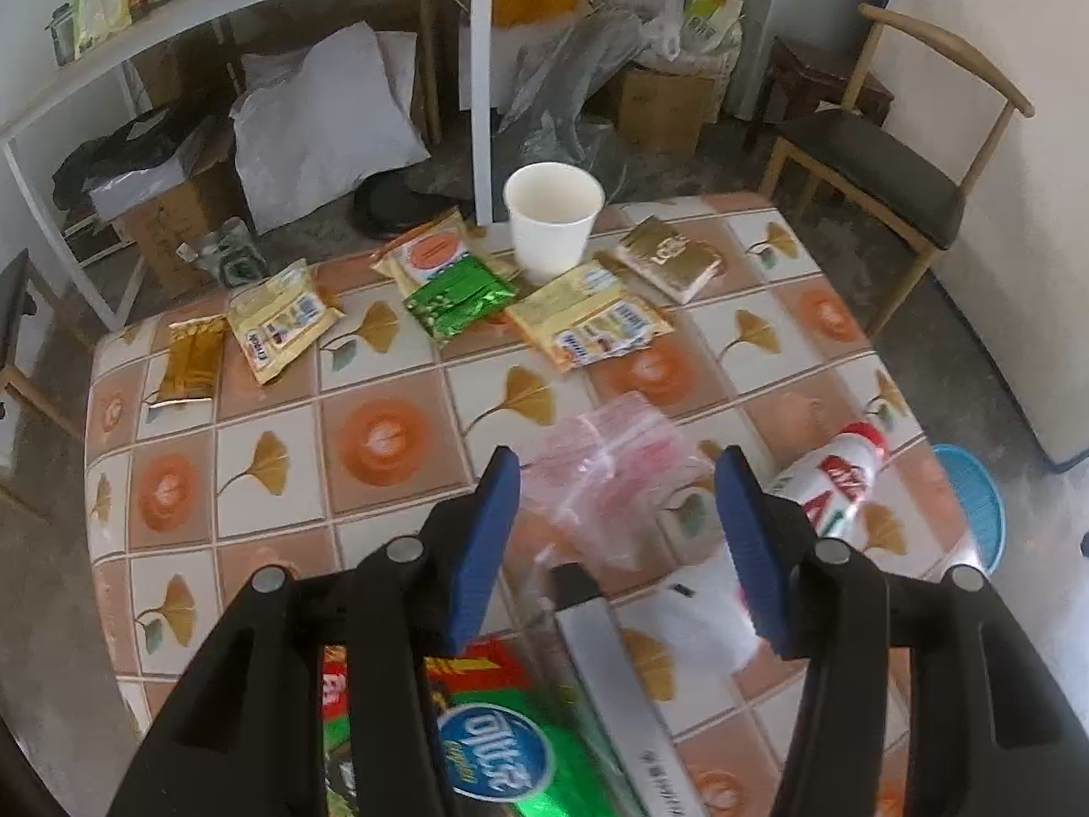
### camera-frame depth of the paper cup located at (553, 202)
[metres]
0.366 metres.

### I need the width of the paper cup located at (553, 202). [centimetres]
6.8 centimetres.

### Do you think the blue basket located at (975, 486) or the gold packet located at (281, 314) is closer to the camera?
The gold packet.

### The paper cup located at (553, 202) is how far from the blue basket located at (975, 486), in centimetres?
81.9 centimetres.

